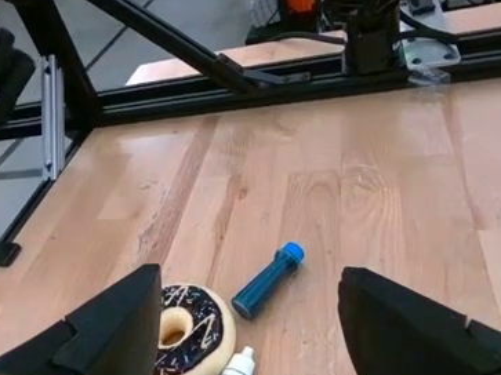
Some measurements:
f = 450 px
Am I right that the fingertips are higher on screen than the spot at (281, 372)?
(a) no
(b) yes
(b) yes
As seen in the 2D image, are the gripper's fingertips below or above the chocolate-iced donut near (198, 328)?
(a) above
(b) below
(a) above
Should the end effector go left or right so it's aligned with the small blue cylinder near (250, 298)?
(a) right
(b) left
(a) right
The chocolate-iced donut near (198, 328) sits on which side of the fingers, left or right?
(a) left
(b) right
(a) left
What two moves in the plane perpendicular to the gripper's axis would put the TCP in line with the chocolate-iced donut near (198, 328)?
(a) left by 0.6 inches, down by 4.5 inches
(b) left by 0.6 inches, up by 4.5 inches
(a) left by 0.6 inches, down by 4.5 inches
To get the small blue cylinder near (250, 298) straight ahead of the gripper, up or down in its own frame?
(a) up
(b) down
(b) down
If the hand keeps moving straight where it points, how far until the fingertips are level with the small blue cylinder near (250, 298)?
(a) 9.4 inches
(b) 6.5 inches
(b) 6.5 inches
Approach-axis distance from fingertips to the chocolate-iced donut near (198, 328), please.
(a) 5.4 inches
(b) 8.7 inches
(a) 5.4 inches
